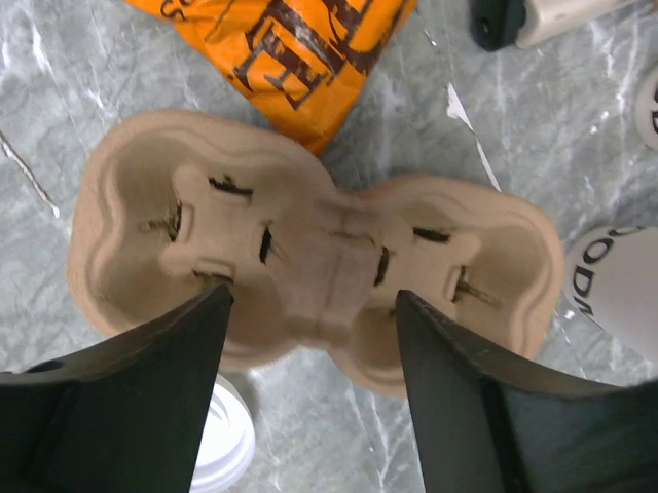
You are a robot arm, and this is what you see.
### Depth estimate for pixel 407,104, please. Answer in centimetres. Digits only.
22.9

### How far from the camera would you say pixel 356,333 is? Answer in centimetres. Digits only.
19.2

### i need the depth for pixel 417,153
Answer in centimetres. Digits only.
23.6

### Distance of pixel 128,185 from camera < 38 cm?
Yes

